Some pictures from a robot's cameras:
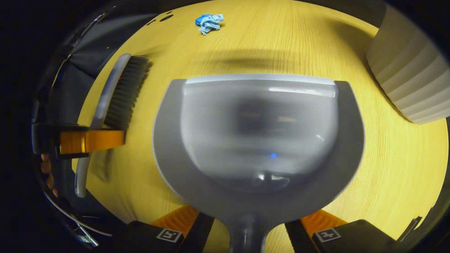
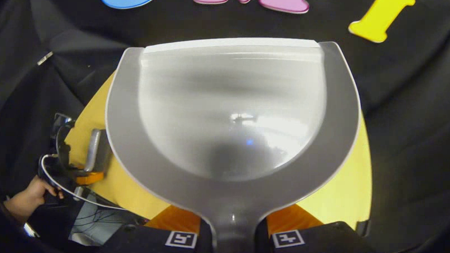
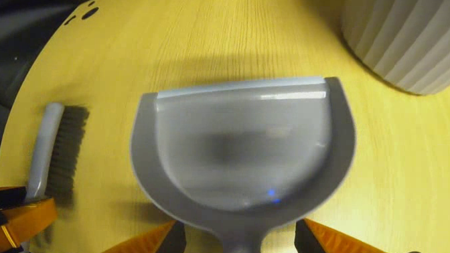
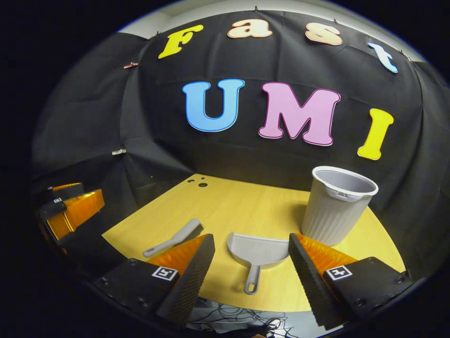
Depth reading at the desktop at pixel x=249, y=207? approximately 56.6 cm
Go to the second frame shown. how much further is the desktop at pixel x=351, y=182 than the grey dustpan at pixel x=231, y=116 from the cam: approximately 26.3 cm
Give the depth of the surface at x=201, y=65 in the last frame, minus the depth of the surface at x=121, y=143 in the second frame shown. 40.7 cm
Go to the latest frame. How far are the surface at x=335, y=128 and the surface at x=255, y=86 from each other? approximately 37.5 cm
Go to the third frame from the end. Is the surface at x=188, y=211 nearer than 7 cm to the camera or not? no
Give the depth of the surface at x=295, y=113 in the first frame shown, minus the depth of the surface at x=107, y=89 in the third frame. -7.9 cm
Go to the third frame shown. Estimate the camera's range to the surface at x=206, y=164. approximately 16.4 cm
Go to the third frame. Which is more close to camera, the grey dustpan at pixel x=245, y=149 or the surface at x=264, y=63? the grey dustpan at pixel x=245, y=149
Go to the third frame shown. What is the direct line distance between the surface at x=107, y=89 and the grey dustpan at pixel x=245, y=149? approximately 18.1 cm
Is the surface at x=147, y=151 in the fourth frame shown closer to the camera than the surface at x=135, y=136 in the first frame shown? no
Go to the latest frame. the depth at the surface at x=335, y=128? approximately 46.4 cm
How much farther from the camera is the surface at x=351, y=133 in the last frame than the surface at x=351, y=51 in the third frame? 24.6 cm
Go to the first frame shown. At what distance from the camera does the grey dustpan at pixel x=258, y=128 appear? approximately 15.1 cm
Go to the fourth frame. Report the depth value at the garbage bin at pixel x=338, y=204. approximately 27.7 cm
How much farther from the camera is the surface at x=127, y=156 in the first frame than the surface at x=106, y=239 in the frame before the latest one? 4.1 cm
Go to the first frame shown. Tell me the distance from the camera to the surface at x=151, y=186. approximately 17.6 cm
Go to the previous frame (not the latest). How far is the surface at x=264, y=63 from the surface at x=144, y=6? approximately 24.0 cm
